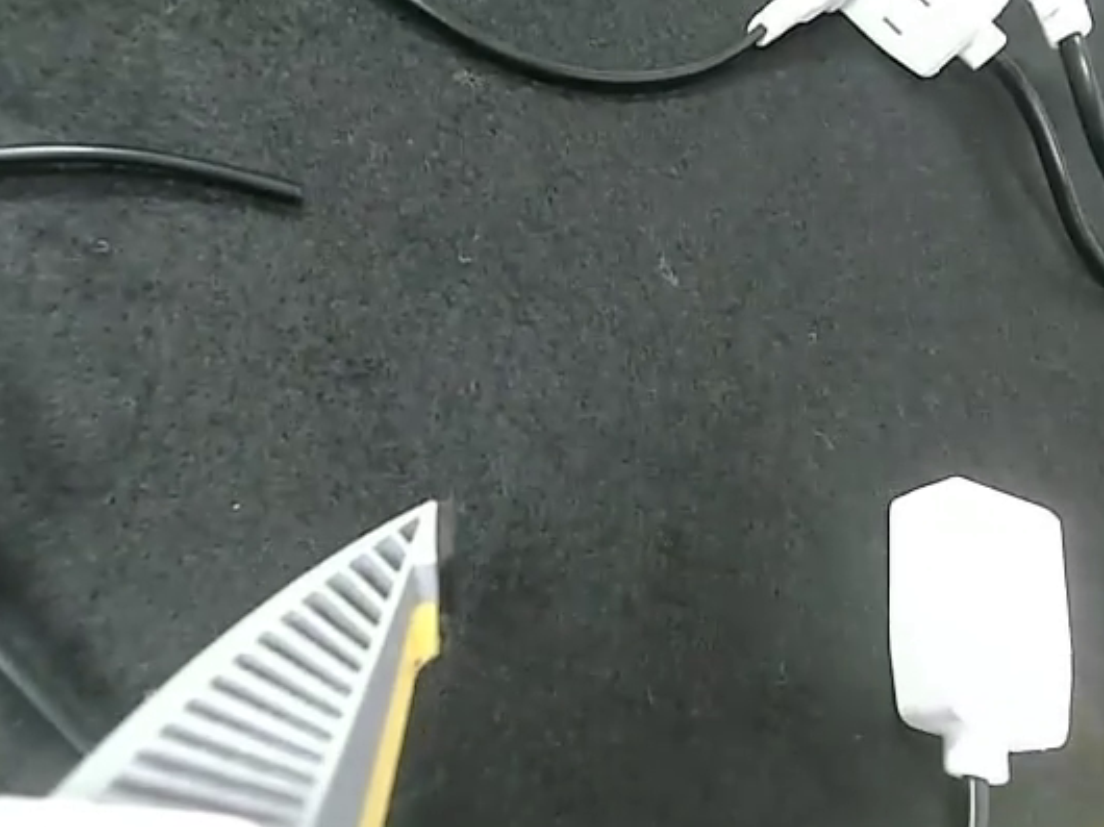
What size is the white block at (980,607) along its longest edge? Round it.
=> 6cm
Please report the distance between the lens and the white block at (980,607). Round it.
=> 18cm
